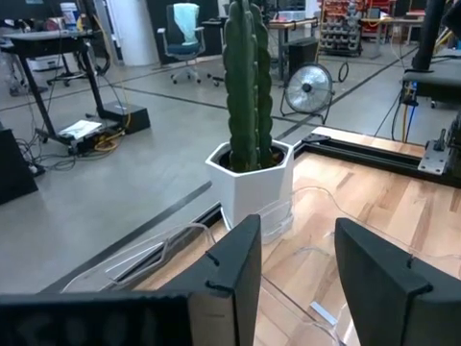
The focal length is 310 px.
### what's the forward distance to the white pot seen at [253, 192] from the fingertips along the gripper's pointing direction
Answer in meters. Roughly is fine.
0.34 m.

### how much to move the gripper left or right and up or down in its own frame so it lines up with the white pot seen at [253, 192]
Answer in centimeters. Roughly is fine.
It's 4 cm to the left and 13 cm down.

